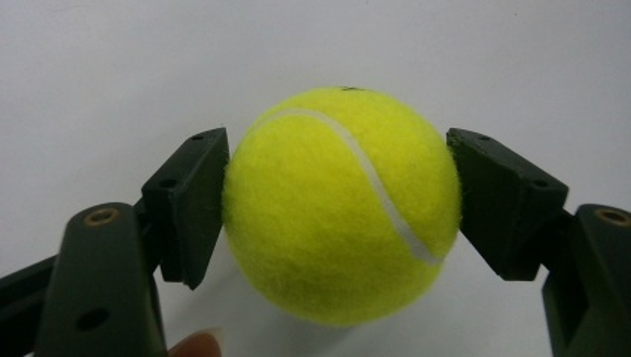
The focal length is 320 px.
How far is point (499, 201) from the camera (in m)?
0.085
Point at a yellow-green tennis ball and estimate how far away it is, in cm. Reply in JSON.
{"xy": [343, 188], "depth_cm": 7.7}
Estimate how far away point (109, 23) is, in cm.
15.0
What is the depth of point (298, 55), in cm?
15.6
